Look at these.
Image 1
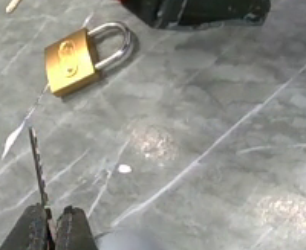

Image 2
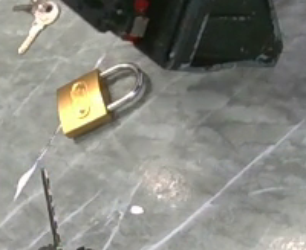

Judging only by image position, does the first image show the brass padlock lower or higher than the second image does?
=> higher
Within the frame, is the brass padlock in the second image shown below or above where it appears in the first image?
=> below
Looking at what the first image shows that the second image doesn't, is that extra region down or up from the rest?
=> down
